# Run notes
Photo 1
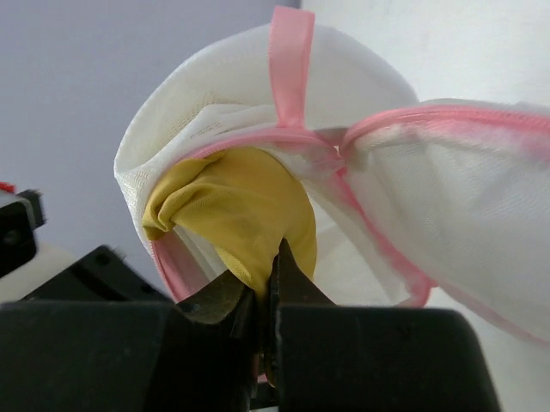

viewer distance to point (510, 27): 8.9 inches
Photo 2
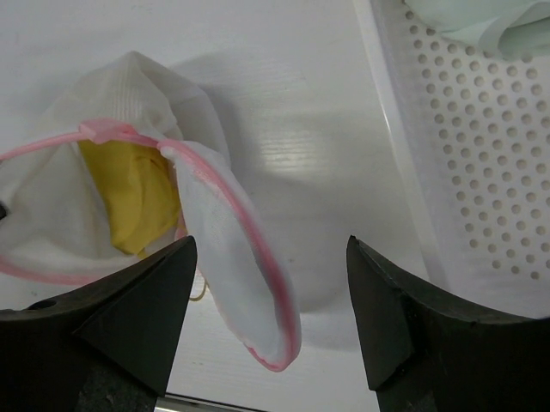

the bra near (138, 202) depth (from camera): 10.3 inches
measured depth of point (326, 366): 11.2 inches
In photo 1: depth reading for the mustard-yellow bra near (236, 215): 4.4 inches
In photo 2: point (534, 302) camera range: 9.3 inches
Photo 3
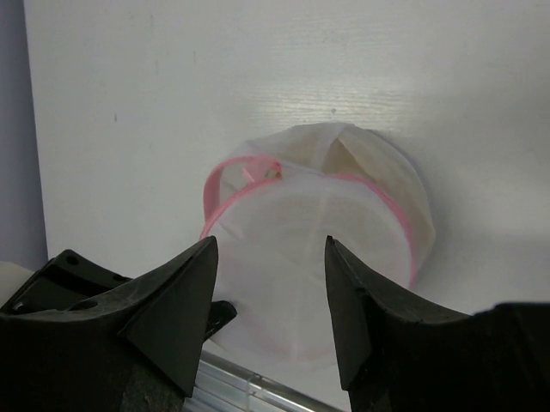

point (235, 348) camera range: 9.6 inches
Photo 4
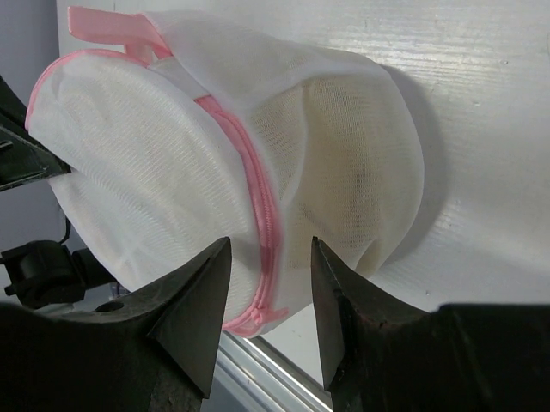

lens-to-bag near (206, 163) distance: 5.3 inches
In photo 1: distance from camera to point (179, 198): 4.5 inches
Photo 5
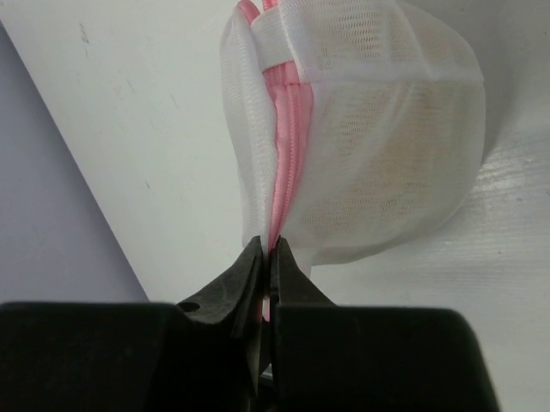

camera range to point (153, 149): 17.7 inches
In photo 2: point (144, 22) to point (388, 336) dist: 14.5 inches
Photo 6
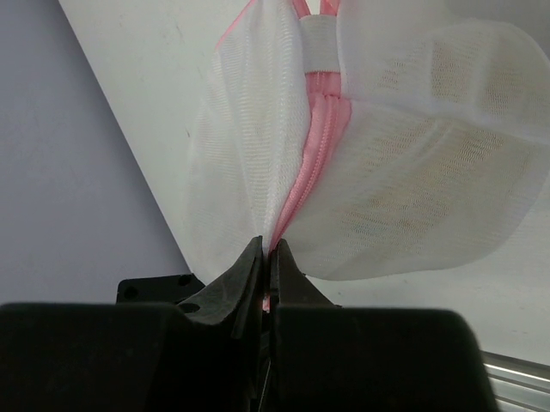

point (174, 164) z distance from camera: 22.7 inches
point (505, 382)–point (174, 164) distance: 21.1 inches
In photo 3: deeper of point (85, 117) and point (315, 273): point (85, 117)
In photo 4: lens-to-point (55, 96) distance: 6.4 inches
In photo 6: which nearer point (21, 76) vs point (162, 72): point (162, 72)
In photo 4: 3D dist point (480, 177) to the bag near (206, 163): 6.4 inches
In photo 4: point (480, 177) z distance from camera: 7.9 inches
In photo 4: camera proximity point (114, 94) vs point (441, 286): point (114, 94)
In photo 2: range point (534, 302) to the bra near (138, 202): 11.8 inches
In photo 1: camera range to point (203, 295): 3.3 inches
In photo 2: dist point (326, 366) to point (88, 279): 8.1 inches
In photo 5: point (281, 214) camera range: 4.6 inches
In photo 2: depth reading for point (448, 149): 9.9 inches
